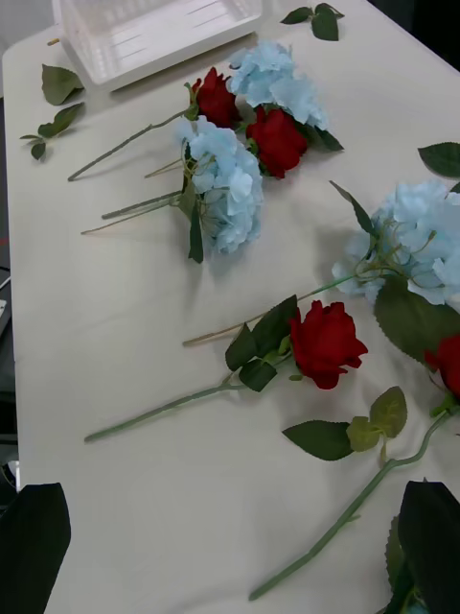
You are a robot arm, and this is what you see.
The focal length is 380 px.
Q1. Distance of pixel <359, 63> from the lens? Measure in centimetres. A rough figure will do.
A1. 60 centimetres

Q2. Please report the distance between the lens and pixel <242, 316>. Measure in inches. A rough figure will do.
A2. 17 inches

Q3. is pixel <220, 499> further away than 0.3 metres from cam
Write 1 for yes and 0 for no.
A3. 1

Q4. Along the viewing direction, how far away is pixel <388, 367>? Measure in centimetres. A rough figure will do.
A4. 38 centimetres

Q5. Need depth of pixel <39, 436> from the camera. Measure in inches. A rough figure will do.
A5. 17 inches

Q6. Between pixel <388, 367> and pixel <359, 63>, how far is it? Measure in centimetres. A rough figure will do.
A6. 51 centimetres

